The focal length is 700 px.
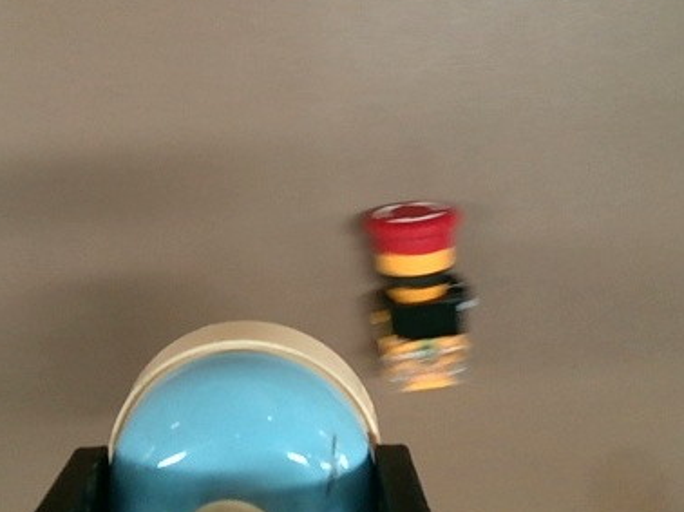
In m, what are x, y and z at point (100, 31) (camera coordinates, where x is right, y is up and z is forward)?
(-0.102, 0.095, 0.285)

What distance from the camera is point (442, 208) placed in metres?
0.306

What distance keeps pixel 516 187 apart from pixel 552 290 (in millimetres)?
52

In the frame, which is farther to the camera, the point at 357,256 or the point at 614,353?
the point at 614,353

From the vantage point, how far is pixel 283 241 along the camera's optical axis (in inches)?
12.39

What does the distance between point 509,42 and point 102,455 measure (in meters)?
0.240

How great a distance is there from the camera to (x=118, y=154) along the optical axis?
0.298 meters

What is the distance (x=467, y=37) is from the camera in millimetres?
302

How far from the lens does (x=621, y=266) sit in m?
0.333

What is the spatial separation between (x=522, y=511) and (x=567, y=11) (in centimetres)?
23.7

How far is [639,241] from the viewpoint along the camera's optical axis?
0.331 m

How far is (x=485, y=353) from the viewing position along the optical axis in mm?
337

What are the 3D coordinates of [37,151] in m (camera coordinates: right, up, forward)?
(-0.133, 0.046, 0.294)

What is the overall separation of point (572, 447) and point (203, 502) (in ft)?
0.852

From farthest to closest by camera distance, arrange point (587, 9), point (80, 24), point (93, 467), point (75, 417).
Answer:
point (75, 417) → point (587, 9) → point (80, 24) → point (93, 467)

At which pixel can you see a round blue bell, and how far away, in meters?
(243, 464), 0.139 meters

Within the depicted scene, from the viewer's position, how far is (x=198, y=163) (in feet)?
0.993

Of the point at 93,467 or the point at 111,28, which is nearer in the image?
the point at 93,467
